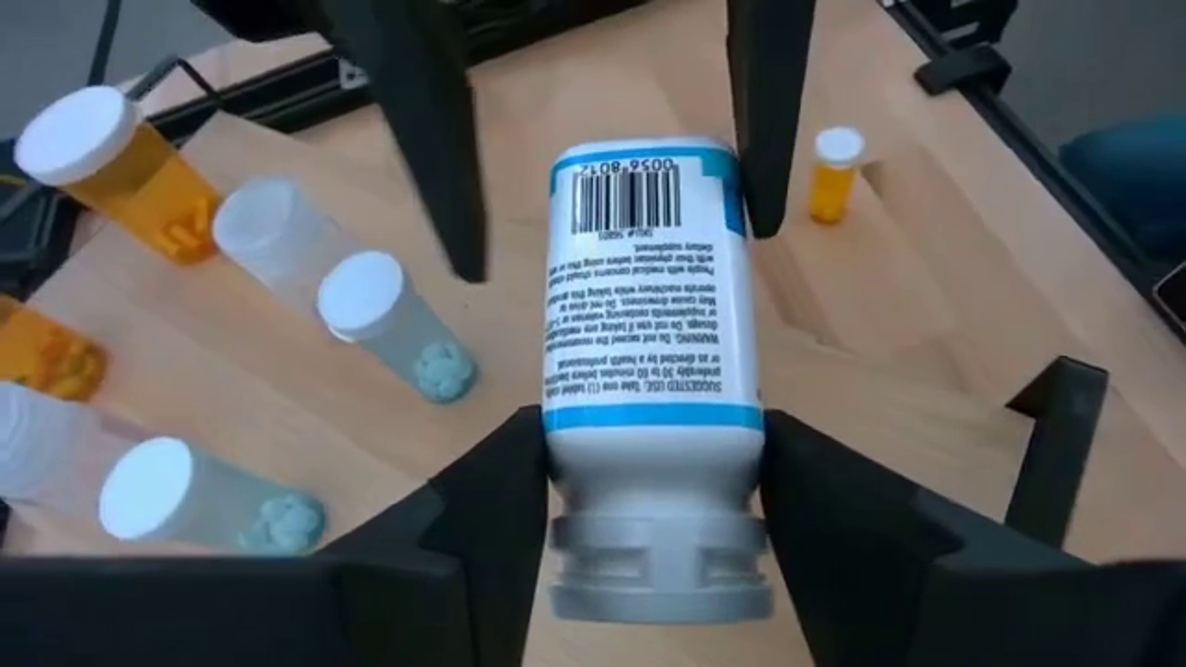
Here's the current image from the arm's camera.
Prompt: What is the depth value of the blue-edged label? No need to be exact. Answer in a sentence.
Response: It's 4 inches away.

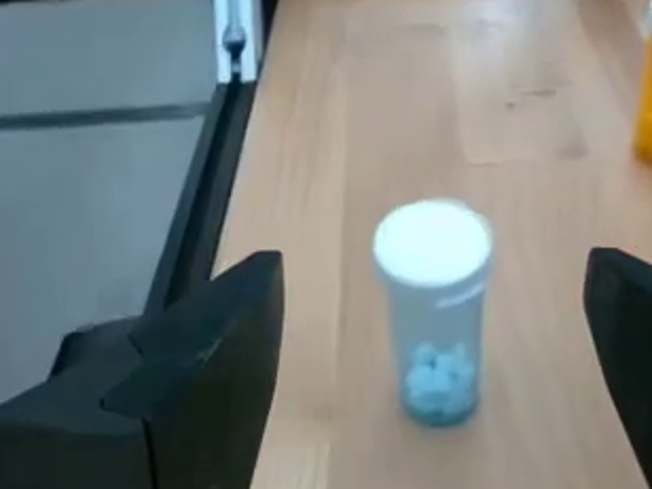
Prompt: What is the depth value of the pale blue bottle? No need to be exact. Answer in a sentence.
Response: It's 6 inches away.

